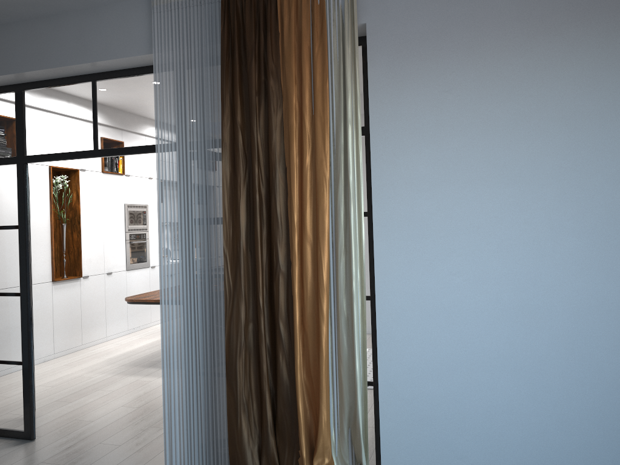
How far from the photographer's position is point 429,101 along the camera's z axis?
2963 mm

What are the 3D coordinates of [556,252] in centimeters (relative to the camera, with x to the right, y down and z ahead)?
(127, 17, 277)

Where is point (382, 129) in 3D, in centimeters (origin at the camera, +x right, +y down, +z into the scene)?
(41, -51, 304)

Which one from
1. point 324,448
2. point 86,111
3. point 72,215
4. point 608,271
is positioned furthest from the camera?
point 72,215

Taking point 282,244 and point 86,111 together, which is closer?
point 282,244

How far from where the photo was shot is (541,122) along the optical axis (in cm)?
279

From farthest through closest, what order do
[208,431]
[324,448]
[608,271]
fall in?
[208,431], [324,448], [608,271]

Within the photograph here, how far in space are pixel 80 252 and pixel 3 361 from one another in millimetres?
3120

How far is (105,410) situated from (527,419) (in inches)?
138

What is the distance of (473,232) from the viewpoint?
289 centimetres

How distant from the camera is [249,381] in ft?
10.2

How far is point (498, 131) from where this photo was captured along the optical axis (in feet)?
9.37

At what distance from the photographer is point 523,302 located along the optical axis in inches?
111

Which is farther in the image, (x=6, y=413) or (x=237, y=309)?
(x=6, y=413)

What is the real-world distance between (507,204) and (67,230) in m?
6.09

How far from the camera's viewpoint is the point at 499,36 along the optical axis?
285cm

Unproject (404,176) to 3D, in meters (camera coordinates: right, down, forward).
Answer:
(0.53, -0.23, 3.00)

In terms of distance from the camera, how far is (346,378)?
118 inches

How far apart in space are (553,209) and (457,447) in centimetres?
138

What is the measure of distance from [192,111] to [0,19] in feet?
5.47

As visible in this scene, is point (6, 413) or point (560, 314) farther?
point (6, 413)

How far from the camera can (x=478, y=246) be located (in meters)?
2.89

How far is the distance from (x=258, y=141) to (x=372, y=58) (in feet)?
2.64
